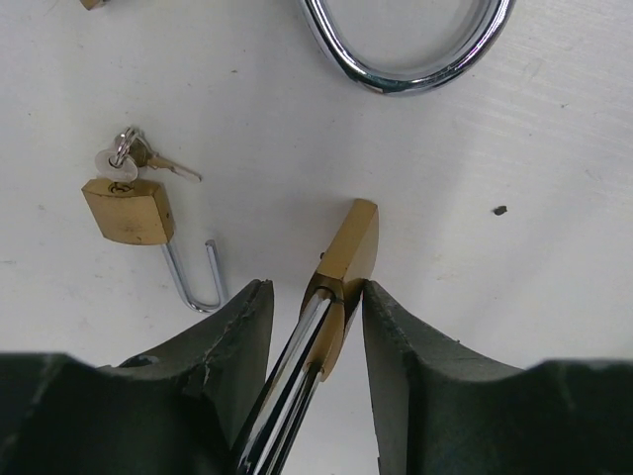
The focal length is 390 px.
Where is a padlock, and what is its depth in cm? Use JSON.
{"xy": [131, 212], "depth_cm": 15.3}
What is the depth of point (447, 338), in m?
0.09
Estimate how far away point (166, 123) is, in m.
0.14
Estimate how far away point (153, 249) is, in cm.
18.4
